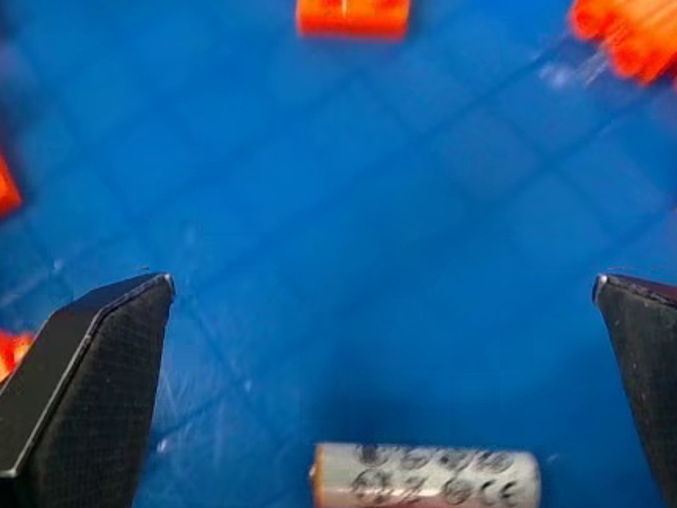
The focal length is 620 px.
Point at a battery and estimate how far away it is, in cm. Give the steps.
Position in the image: (423, 478)
Edge pixels: (310, 475), (540, 486)
Span in the image = √((540 - 310)² + (486 - 475)²) = 230 px
Actual span ≈ 4.8 cm
Depth = focal length · actual span / span in the image = 620 · 4.8 / 230 = 12.9 cm
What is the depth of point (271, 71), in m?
0.179
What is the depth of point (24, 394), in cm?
6.7
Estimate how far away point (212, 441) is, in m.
0.144
